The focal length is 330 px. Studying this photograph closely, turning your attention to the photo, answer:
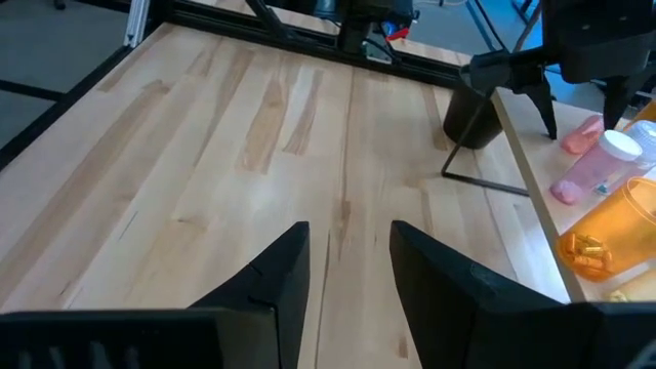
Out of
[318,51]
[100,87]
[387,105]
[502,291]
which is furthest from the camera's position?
[318,51]

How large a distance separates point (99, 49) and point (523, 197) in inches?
28.07

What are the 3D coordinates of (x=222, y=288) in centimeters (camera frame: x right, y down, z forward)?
(-2.0, 2.1, 6.4)

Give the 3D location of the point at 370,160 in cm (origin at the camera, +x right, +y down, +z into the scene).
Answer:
(6.5, -3.0, 48.3)

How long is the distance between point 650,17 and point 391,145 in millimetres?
321

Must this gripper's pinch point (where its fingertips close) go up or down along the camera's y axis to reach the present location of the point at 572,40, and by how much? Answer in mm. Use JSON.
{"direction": "up", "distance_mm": 125}

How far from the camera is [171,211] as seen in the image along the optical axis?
14.35 inches

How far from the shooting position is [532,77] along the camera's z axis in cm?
30.4

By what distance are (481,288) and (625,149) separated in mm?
251

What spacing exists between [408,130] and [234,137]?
27.9 centimetres

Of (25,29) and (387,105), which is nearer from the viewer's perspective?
(387,105)

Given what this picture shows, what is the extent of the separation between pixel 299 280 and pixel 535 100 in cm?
33.0

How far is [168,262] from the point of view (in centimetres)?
32.5

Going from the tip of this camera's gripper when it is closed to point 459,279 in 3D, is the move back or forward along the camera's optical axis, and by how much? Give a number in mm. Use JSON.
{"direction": "back", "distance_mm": 41}

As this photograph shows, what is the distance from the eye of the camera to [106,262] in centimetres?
31.4

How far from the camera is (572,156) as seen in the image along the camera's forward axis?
324 mm

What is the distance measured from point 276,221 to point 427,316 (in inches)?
12.32

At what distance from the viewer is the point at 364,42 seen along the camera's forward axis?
0.644 meters

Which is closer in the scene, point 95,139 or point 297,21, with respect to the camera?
point 95,139

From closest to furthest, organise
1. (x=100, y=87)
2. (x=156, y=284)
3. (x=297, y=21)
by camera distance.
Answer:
(x=156, y=284), (x=100, y=87), (x=297, y=21)

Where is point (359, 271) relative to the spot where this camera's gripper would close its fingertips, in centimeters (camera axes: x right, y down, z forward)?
(2.6, 7.9, 25.2)

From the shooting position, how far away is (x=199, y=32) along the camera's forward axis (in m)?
0.636

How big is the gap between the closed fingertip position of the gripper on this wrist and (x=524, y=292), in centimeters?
5.4

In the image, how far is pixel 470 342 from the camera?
0.062 metres

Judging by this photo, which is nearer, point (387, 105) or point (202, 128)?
point (202, 128)

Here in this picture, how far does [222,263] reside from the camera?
337 mm

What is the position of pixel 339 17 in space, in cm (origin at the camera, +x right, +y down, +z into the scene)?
(2.7, -31.3, 63.4)
